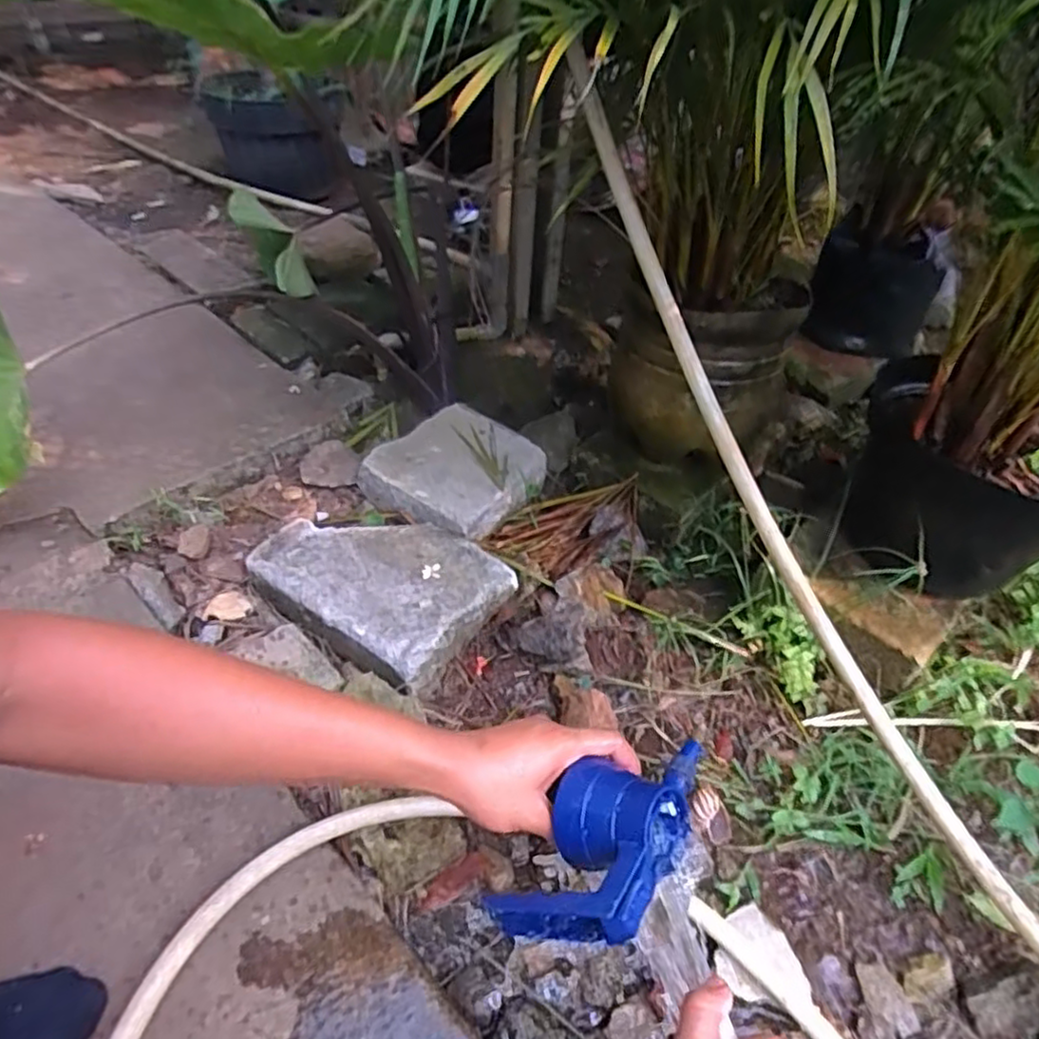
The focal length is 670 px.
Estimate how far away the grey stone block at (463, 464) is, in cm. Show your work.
Opposite edges: (374, 448), (506, 515)
True size ~ 21.9 cm
Apparent size = sqrt((506 - 374)**2 + (515 - 448)**2) = 148 px
Distance from the camera = focal length * true size / apparent size = 670 * 21.9 / 148 = 99.1 cm
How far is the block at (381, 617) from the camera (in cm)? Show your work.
Opposite edges: (286, 524), (461, 651)
True size ~ 26.5 cm
Apparent size = sqrt((461 - 286)**2 + (651 - 524)**2) = 216 px
Distance from the camera = focal length * true size / apparent size = 670 * 26.5 / 216 = 82.2 cm
